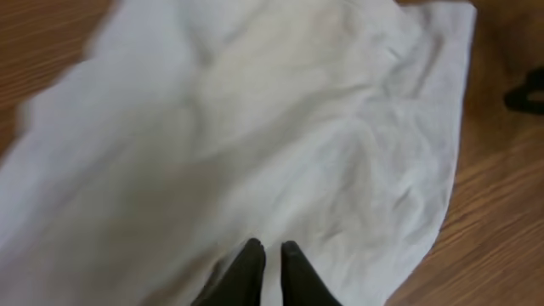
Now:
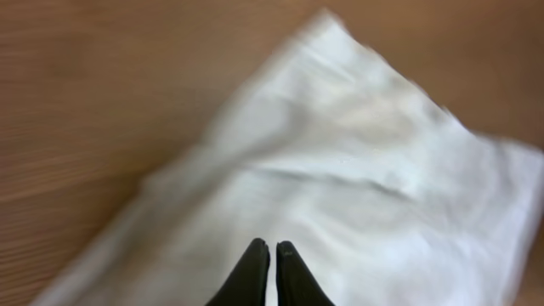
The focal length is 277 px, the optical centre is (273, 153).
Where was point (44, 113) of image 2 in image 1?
out of view
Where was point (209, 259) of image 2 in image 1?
[143, 185]
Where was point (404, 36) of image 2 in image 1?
out of view
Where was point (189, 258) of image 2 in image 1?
[120, 188]
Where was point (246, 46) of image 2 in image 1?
out of view
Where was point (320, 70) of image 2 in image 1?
out of view
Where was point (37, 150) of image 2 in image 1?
out of view
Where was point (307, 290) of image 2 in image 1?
on the gripper
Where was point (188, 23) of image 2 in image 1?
out of view
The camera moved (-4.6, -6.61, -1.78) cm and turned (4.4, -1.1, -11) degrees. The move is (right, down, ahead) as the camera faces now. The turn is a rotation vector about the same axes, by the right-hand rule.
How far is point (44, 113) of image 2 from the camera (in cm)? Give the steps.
In image 1: out of view, so can't triangulate
Depth ≈ 21.3 cm
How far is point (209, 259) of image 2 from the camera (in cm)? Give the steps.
In image 1: (143, 185)
Lens distortion: small
Without the rotation = (143, 185) rotated by (-4.4, 1.1, 11) degrees = (143, 181)
Parallax in y = 181 − 259 = -78 px
Pixels from centre = 181 − 153 = 28 px
Depth = (focal length × move down − pixels from centre × move ahead) / parallax = (277 × (-6.61) − 28 × (-1.78)) / (-78) = (-1830.97 − (-49.84)) / (-78) = -1781.13 / (-78) = 22.8 cm
